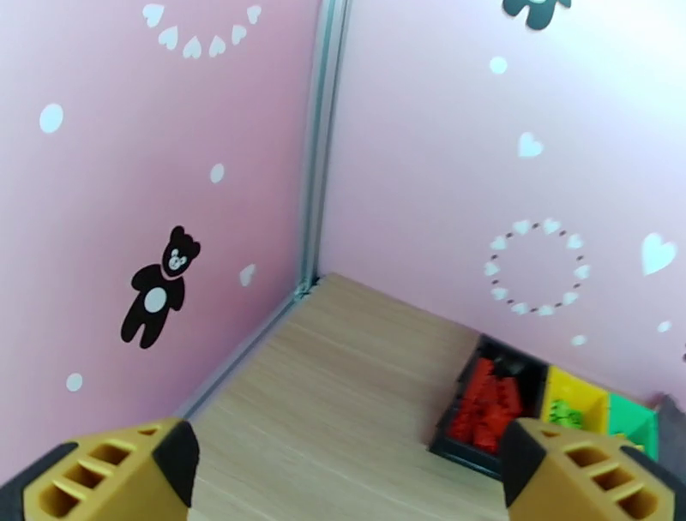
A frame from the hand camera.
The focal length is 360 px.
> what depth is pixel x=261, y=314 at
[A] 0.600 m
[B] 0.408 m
[A]
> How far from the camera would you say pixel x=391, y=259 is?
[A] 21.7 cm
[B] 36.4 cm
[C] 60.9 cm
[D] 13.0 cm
[C]
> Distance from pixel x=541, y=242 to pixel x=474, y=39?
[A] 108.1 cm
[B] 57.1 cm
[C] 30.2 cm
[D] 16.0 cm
[C]
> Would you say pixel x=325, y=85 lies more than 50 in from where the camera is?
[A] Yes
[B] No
[B]
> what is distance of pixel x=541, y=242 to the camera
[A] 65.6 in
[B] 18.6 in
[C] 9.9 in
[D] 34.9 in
[B]
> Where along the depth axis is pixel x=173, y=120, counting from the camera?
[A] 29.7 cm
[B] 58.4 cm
[A]
